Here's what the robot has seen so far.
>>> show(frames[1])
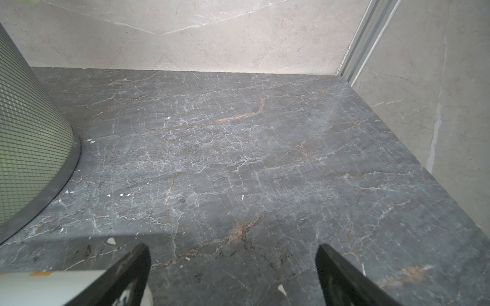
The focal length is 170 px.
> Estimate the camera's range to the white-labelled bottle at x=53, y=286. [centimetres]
9.4
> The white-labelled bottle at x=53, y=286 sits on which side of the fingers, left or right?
left
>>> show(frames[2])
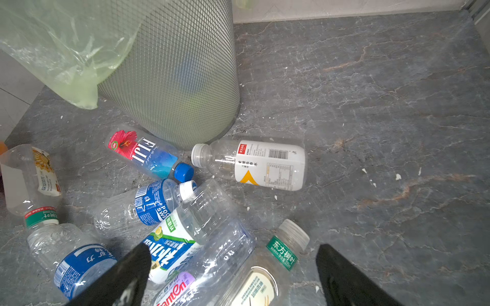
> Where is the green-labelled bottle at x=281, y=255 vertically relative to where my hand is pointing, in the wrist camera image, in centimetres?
down by 12.8
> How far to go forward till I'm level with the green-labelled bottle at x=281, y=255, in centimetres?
8.5
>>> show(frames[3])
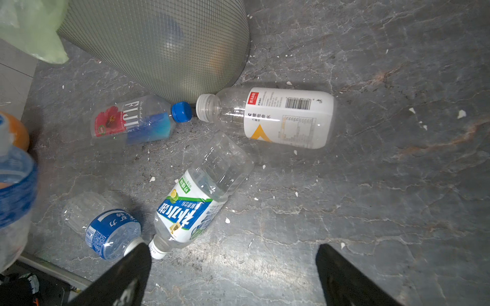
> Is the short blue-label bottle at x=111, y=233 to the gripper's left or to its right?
left
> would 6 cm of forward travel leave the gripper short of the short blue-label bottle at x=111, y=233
Yes
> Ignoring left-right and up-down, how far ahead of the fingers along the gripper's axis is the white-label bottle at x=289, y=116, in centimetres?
13.5
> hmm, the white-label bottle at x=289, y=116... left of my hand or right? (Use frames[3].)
right
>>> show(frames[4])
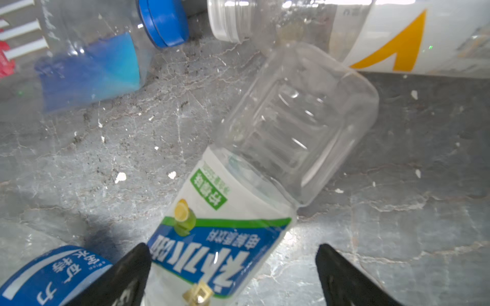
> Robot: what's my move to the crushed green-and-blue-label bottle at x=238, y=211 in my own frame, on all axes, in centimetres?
right by 0.0 / up by 2.4 / forward by 0.4
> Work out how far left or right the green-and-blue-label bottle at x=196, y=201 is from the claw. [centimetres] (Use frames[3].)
left by 5.3
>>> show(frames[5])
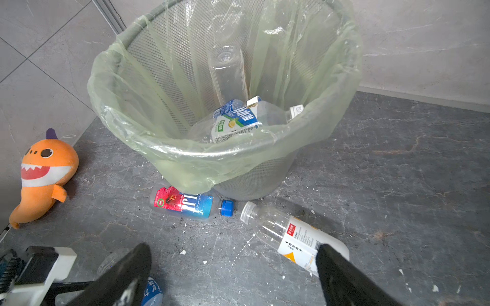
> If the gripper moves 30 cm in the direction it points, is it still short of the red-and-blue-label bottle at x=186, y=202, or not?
No
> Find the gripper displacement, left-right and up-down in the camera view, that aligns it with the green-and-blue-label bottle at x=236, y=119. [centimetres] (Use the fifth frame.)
left by 0.3 / up by 2.0
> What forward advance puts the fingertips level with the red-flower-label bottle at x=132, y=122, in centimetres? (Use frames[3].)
19.7
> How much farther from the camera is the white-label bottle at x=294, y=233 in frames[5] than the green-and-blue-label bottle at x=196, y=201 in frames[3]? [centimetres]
7.1
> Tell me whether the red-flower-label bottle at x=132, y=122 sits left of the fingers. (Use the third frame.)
Yes
